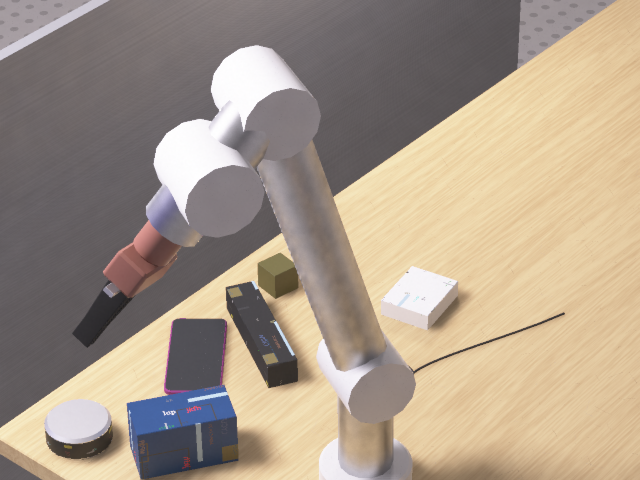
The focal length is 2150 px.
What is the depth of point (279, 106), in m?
2.25
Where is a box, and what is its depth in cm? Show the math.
Location: (182, 431)
Edges: (130, 441), (236, 422)
Span in the image = sqrt((236 - 130)^2 + (441 - 422)^2) = 108 px
Physical span: about 13.5 cm
Distance from the camera = focal length * physical span / span in the image = 2150 * 13.5 / 108 = 268.8 cm
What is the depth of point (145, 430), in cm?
264.7
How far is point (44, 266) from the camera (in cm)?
322.9
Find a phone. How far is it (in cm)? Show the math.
Location: (195, 354)
Edges: (168, 354), (223, 359)
Span in the image = sqrt((223 - 168)^2 + (359 - 354)^2) = 55 px
Physical span: about 7.4 cm
Distance from the camera = focal length * physical span / span in the image = 2150 * 7.4 / 55 = 289.3 cm
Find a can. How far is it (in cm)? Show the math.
Location: (78, 429)
Edges: (45, 432), (111, 426)
Span in the image = sqrt((111 - 45)^2 + (432 - 426)^2) = 66 px
Physical span: about 8.4 cm
Distance from the camera = focal length * physical span / span in the image = 2150 * 8.4 / 66 = 273.6 cm
